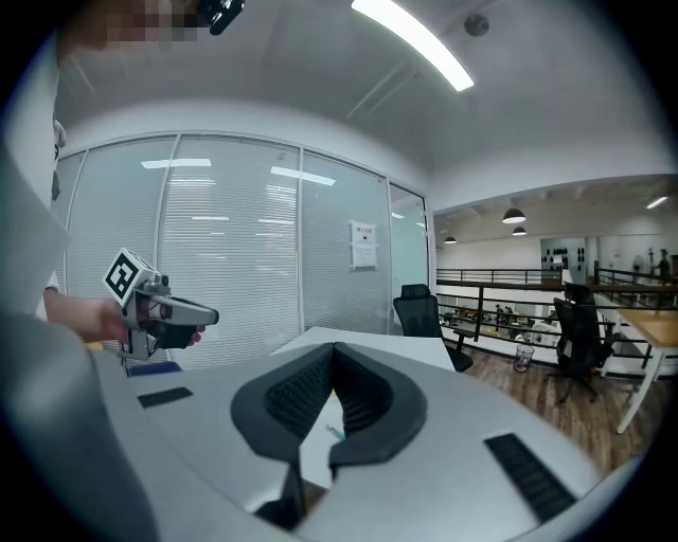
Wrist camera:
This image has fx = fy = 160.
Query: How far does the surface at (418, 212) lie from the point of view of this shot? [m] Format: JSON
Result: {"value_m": 2.219}
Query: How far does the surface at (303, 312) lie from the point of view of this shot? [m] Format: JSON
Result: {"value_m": 1.306}
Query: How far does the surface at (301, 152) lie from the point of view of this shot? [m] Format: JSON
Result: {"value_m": 1.284}
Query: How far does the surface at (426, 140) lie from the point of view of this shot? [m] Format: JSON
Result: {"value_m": 2.188}
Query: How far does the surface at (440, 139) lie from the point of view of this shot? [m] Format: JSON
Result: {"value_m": 1.983}
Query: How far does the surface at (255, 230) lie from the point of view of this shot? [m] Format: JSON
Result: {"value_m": 1.129}
